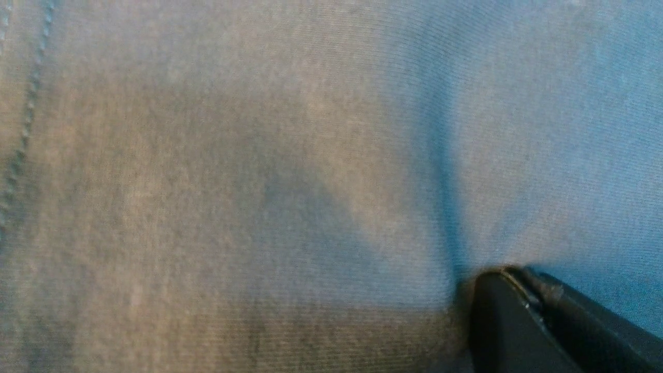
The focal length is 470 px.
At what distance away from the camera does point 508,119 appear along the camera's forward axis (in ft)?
0.390

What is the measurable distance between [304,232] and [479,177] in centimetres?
4.6

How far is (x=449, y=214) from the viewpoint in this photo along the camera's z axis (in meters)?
0.113

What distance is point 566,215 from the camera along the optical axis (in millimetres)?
116

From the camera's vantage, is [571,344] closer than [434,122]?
Yes

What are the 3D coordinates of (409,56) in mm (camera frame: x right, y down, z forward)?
(18, -33, 113)

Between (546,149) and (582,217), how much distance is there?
0.062 ft

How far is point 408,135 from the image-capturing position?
4.39 inches

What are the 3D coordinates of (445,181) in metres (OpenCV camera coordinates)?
(0.027, -0.003, 0.115)

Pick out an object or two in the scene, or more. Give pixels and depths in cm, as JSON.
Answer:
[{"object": "shirt cloth", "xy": [258, 182], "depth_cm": 10.6}]

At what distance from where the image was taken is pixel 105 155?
0.103 m

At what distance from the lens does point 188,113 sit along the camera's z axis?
10.6 cm

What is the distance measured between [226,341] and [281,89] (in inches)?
2.26

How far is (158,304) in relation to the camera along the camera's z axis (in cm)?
9.6

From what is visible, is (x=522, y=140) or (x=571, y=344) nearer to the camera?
(x=571, y=344)

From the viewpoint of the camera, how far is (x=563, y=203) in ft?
0.382

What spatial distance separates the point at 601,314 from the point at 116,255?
0.319 ft
